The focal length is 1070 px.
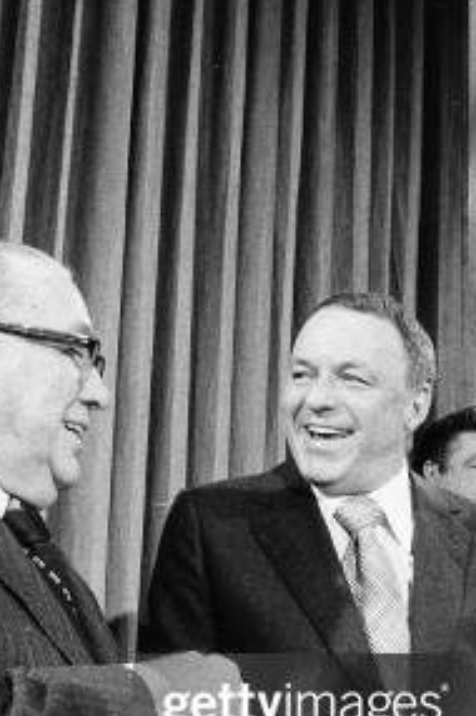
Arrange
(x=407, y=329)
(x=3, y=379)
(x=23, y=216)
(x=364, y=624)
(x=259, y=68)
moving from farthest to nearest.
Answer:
(x=259, y=68) → (x=23, y=216) → (x=407, y=329) → (x=364, y=624) → (x=3, y=379)

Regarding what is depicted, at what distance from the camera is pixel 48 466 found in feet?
3.66

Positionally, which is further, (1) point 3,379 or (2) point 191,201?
(2) point 191,201

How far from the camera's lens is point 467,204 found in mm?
2908

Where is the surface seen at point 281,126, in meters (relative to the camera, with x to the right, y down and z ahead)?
(0.10, -0.54, 2.57)

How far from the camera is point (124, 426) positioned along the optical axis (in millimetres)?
2085

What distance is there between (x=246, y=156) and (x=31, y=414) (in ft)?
4.89

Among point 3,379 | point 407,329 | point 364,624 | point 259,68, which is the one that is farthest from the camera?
point 259,68

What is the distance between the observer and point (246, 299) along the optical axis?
242cm

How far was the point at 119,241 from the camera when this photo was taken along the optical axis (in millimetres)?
2114

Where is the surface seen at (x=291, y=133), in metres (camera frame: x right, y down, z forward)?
(0.13, -0.52, 2.56)

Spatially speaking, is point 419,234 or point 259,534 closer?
point 259,534

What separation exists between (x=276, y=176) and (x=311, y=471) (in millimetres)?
1166

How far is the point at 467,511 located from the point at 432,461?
2.87ft

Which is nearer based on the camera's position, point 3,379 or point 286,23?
point 3,379

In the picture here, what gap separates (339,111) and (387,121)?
0.15 m

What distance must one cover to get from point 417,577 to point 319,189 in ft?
4.47

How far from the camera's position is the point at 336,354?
158 cm

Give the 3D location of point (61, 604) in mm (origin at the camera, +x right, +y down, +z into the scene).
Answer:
(-170, 237, 1010)

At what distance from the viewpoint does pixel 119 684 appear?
2.54 ft

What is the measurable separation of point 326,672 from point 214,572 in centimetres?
20

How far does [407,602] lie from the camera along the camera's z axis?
1.43 metres

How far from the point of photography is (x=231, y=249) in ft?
7.79
